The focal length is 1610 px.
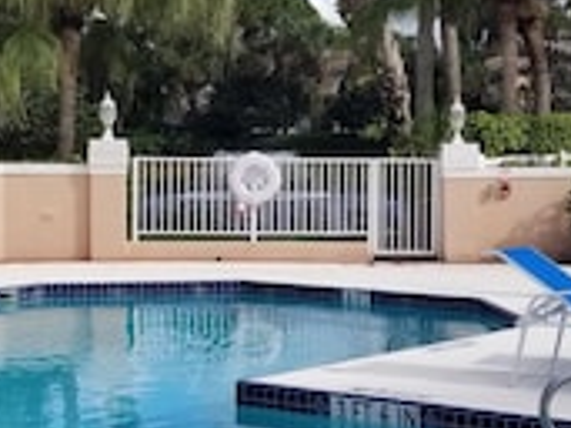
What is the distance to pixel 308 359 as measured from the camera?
38.1ft

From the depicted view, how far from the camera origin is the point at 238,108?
111ft

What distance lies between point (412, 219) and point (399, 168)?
57 centimetres

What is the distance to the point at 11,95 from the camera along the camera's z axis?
67.2 feet

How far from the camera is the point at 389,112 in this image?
32064mm

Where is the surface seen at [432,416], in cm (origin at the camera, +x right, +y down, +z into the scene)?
(77, 106, 849)

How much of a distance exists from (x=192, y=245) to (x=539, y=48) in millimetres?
7984

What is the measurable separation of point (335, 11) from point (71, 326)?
22.1 metres

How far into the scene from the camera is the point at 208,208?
59.4 ft

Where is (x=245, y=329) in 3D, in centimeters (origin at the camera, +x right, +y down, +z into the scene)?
(-33, 96, 1346)

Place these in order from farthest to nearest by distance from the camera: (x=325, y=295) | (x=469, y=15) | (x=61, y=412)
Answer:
(x=469, y=15)
(x=325, y=295)
(x=61, y=412)

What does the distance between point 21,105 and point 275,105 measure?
41.9 feet

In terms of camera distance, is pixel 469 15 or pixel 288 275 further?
pixel 469 15

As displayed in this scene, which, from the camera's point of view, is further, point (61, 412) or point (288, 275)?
point (288, 275)

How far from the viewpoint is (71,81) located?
19.8m

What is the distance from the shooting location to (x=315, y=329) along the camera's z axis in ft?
44.2

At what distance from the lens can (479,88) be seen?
36807mm

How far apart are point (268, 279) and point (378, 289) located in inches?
58.5

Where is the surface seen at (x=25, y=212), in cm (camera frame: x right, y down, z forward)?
(-290, -2, 1798)

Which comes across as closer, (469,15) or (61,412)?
(61,412)

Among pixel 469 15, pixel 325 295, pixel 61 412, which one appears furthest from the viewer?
pixel 469 15

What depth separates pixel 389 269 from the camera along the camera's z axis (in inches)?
665

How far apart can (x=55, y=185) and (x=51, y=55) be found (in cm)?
317
